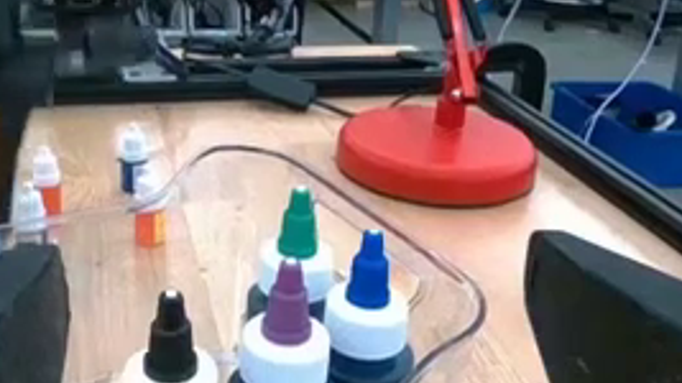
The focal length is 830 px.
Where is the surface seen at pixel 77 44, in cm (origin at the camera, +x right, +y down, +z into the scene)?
(-12.3, -6.9, 37.0)

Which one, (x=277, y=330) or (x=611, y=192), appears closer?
(x=277, y=330)

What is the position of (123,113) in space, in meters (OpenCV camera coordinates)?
(-0.191, -0.068, 0.704)

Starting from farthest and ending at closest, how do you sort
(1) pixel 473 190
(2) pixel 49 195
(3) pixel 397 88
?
1. (3) pixel 397 88
2. (1) pixel 473 190
3. (2) pixel 49 195

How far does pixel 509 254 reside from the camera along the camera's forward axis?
0.53 metres

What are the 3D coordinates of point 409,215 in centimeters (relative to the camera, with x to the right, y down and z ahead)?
(4.4, 1.5, 56.8)

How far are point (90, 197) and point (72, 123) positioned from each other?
6.11 inches

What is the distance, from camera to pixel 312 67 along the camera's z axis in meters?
0.81

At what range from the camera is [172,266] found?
0.48m

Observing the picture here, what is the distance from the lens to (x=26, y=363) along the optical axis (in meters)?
0.08

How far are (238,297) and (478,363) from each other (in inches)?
5.04

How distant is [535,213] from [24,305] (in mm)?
532

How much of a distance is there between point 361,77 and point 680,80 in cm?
258.8

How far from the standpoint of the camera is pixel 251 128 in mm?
692

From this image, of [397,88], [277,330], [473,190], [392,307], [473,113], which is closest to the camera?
[277,330]

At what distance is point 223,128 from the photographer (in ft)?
2.25

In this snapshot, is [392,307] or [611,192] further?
[611,192]

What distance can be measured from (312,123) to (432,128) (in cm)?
11.7

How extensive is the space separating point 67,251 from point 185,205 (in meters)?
0.10

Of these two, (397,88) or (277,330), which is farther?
(397,88)

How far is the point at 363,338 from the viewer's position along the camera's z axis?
0.873 ft

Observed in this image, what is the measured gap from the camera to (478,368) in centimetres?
42.0

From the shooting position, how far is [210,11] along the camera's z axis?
2.29 meters
